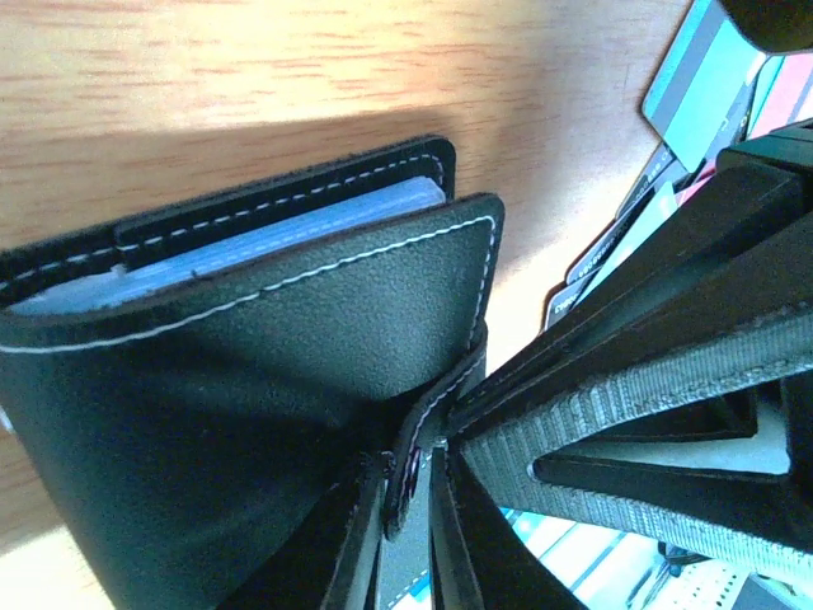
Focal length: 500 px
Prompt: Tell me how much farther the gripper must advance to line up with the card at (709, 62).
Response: Roughly 0.09 m

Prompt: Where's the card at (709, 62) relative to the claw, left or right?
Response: Right

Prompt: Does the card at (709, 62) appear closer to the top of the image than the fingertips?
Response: Yes

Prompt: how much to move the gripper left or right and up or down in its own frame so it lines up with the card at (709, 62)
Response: Right by 0.09 m, then up by 0.07 m

